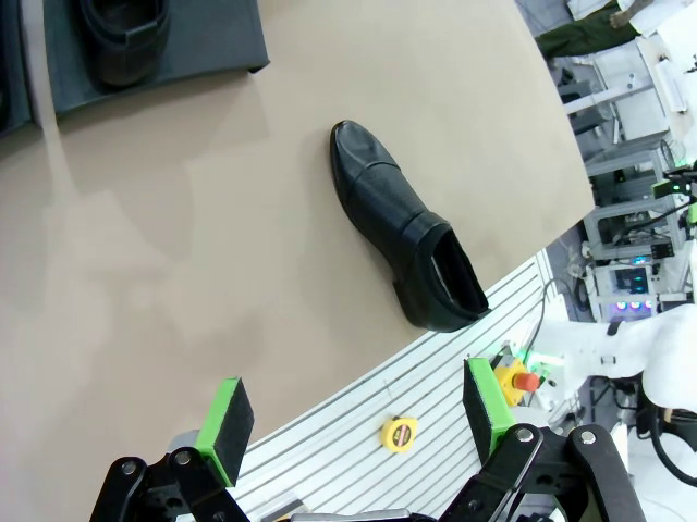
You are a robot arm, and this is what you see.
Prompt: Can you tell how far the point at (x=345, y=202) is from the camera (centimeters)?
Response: 44.2 cm

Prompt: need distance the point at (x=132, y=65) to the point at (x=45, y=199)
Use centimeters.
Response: 16.1 cm

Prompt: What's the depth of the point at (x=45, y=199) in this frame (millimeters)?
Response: 293 mm

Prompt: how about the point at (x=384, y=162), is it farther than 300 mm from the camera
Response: Yep

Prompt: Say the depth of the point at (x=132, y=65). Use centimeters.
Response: 24.2 cm

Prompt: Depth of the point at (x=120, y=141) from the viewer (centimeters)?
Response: 33.3 cm

